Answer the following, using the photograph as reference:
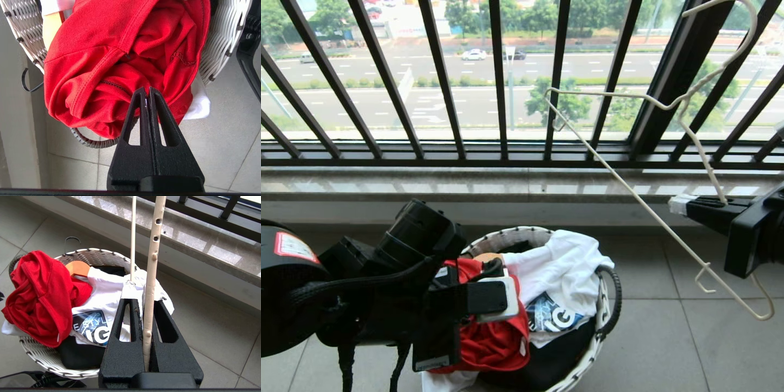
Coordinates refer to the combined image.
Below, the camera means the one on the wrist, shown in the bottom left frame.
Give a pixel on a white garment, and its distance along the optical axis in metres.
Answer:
(109, 288), 0.464 metres

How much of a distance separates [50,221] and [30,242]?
6.61 inches

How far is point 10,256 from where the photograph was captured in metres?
0.957

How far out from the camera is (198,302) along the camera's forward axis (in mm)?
762

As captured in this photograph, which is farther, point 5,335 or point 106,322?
point 5,335

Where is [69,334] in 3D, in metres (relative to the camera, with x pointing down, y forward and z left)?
(0.098, 0.428, 0.150)

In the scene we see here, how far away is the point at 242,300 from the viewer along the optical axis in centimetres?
66.1

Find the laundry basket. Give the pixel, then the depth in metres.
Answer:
(42, 356), 0.460 metres

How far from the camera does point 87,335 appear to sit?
42.6 centimetres

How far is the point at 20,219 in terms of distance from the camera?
3.358 feet

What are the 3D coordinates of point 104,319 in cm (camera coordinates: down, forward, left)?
(6.5, 45.1, 6.6)

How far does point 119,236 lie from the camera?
735mm

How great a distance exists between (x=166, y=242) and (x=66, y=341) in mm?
428

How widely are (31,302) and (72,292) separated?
0.097m

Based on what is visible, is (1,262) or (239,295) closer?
(239,295)

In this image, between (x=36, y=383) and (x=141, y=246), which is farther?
(x=141, y=246)

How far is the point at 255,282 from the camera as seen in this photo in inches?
20.09

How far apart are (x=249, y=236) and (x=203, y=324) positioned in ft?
1.228

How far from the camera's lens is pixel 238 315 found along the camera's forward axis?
2.373 ft
